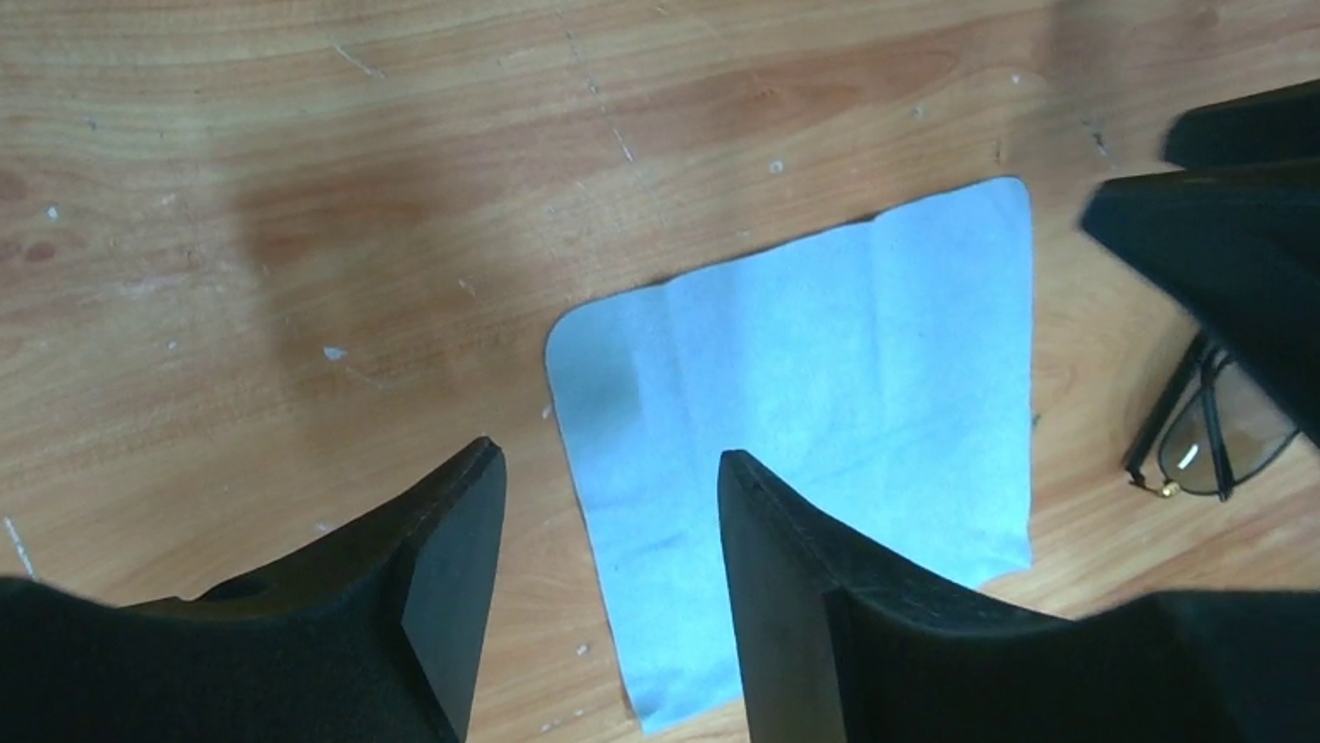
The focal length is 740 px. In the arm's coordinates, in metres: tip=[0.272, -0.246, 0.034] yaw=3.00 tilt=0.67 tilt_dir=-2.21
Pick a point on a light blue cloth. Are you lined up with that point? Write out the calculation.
Light blue cloth: at (825, 355)
Going straight down, the gripper lands at: (573, 418)
Gap right in the image: about 0.066 m
Gap up in the image: about 0.009 m
Image right, in the arm's axes = (cos(yaw), sin(yaw)) = (cos(3.00), sin(3.00)) = (-0.990, 0.141)
Image up, in the arm's axes = (-sin(yaw), cos(yaw)) = (-0.141, -0.990)
Move = gap right * image right + gap up * image up = 0.066 * (-0.990, 0.141) + 0.009 * (-0.141, -0.990) = (-0.067, 0.000) m
New position = tip + move = (0.272, -0.246) + (-0.067, 0.000) = (0.205, -0.246) m
Distance to move = sqrt((-0.067)^2 + 0.000^2) = 0.067 m
Lined up (within 0.02 m)? 0.067 >= 0.02, so no
